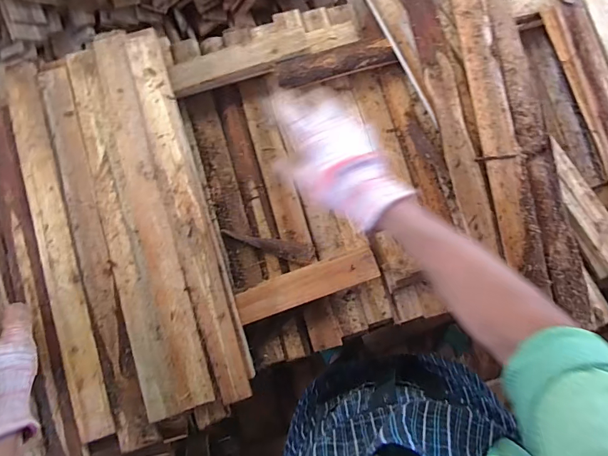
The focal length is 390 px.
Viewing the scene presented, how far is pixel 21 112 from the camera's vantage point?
1.779ft

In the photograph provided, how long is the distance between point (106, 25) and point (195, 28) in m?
0.255

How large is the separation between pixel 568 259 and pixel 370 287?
0.252m

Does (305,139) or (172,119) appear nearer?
(305,139)

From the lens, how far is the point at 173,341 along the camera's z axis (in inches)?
19.15

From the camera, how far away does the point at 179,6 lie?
120.4 centimetres

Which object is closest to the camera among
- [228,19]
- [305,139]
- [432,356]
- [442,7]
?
[305,139]

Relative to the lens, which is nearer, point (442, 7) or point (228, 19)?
point (442, 7)

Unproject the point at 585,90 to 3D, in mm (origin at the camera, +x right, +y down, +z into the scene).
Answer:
(399, -195, 519)

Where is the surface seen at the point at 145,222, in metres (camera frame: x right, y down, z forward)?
(-0.200, -0.008, 0.510)

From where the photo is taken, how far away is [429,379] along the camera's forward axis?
0.631 meters

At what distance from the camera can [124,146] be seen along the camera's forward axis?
530 mm

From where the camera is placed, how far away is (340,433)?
1.276ft

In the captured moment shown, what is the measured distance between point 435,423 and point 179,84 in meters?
0.537

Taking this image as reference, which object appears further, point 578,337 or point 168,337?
point 168,337

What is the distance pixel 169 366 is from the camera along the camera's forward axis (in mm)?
483

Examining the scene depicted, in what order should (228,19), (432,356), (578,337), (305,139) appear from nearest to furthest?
(578,337)
(305,139)
(432,356)
(228,19)

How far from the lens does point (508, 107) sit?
48.7 centimetres

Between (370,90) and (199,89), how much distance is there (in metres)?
0.254

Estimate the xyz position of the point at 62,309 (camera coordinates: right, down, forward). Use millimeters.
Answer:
(-296, 100, 504)

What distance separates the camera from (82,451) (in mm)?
477

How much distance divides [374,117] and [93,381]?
1.678 feet

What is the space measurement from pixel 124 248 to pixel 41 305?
121 mm
